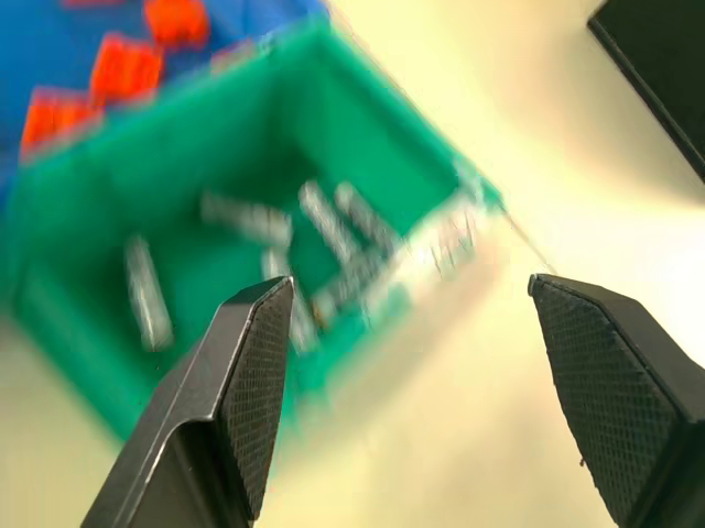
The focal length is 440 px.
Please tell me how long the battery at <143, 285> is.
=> Around 5.6 centimetres
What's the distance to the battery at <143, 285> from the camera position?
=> Around 20.5 centimetres
